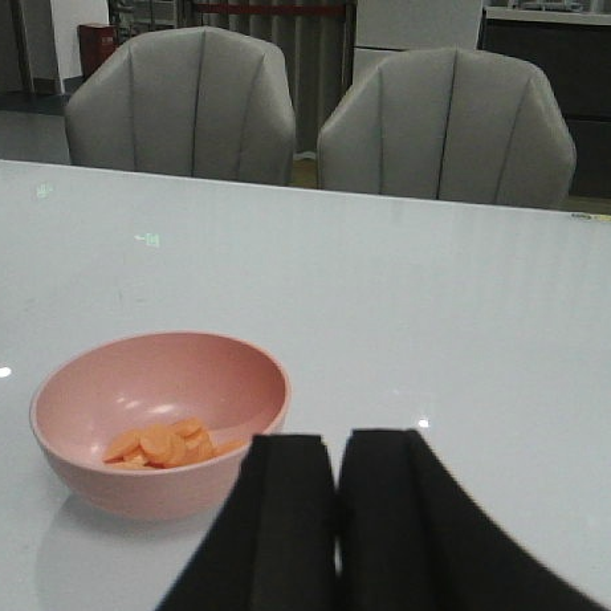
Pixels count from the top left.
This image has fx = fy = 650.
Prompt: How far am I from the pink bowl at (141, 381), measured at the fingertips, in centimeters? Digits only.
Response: 31.6

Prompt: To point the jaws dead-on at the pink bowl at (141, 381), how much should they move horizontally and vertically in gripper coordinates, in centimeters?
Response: 11.8 to the left; 11.9 down

